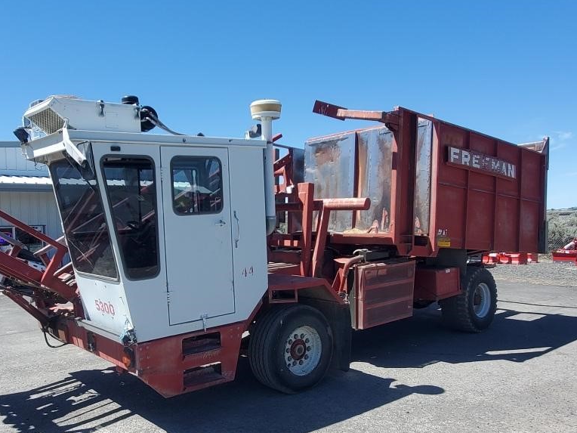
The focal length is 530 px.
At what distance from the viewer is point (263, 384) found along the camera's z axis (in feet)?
18.7

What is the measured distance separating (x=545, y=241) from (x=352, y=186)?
4.50 metres

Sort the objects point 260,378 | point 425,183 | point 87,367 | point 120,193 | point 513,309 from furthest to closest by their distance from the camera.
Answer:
point 513,309, point 425,183, point 87,367, point 260,378, point 120,193

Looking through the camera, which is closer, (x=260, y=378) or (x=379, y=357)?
(x=260, y=378)

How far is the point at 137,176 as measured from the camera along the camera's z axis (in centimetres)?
453

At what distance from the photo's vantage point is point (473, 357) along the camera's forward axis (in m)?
7.37

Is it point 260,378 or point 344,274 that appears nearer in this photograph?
point 260,378

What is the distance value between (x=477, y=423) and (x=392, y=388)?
116cm

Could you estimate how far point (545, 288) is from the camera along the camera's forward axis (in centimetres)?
1458

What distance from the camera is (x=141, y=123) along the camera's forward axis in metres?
4.77

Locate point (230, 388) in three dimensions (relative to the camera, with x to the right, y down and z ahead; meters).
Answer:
(-0.66, 1.94, 5.94)

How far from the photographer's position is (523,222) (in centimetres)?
991

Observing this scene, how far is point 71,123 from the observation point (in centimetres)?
434

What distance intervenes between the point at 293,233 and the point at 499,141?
4.27 meters

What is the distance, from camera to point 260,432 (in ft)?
15.3

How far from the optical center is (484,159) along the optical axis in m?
8.62

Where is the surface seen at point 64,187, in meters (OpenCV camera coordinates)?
(-2.14, -0.28, 4.95)

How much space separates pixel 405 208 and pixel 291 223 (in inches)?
75.1

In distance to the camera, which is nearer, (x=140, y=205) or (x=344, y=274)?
(x=140, y=205)

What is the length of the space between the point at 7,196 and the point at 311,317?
13022 millimetres

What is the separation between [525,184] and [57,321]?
8.11 m

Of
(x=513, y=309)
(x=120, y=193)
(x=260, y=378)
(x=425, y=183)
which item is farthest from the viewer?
(x=513, y=309)

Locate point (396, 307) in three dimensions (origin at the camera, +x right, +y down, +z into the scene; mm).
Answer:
(1469, 1247, 7439)
